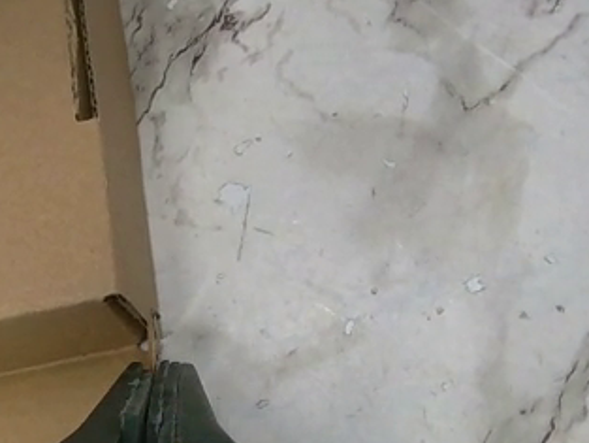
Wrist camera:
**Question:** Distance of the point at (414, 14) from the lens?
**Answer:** About 19.9cm from the camera.

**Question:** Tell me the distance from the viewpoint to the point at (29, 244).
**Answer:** Looks like 13.9cm.

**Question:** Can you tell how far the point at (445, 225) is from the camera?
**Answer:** About 17.2cm from the camera.

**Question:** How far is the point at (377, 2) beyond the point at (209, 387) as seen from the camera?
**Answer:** 4.3cm, approximately.

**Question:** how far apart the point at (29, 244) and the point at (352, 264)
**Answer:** Straight line: 7.1cm.

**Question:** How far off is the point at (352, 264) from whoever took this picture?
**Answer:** Maybe 16.9cm.

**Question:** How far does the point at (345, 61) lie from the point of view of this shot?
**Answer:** That's 19.4cm.

